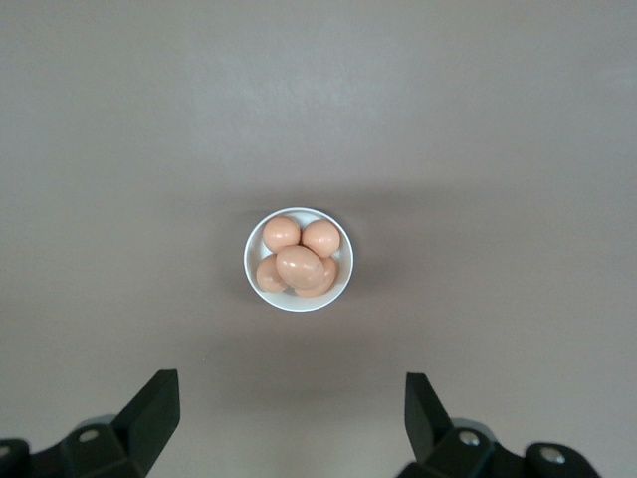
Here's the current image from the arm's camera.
the point at (83, 253) z-depth:
460 mm
camera range to the point at (108, 115):
421 mm
lens-to-point at (147, 201) distance:
446 mm
the point at (205, 381) camera range:
508 mm
farthest of the point at (435, 356) and the point at (478, 120):
the point at (435, 356)
the point at (542, 333) z distance from camera:
500 mm
direct distance the point at (147, 201)–the point at (478, 120):
389 mm
